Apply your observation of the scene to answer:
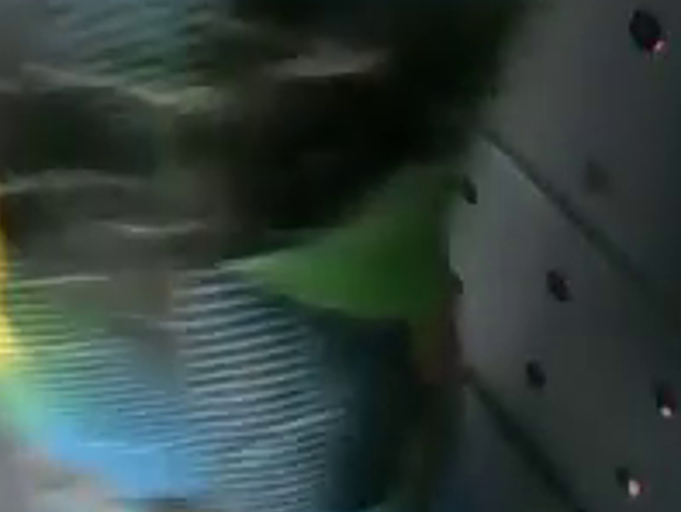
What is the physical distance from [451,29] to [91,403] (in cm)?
4.9

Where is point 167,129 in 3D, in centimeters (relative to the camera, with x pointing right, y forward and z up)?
(-1.3, 8.6, 1.0)

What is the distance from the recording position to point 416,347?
11.5cm

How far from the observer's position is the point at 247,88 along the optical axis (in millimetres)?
84

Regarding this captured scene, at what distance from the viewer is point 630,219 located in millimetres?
177

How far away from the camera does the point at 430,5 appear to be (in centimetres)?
8.7

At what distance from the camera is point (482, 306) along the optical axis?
0.727 feet

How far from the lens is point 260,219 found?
9.3 cm

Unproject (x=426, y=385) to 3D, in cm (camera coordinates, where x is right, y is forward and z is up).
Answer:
(0.9, 12.1, -1.4)

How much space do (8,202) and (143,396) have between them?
24mm

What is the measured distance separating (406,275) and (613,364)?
0.10 meters

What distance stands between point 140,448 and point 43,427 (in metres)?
0.01

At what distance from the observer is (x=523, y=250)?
20.4 centimetres

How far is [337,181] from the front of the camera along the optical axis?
0.09 m

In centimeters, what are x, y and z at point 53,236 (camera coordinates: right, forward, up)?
(-2.5, 9.5, 0.2)

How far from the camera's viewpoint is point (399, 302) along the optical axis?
0.11 meters

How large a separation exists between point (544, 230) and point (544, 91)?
0.02m

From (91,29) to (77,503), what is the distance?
2.42 inches
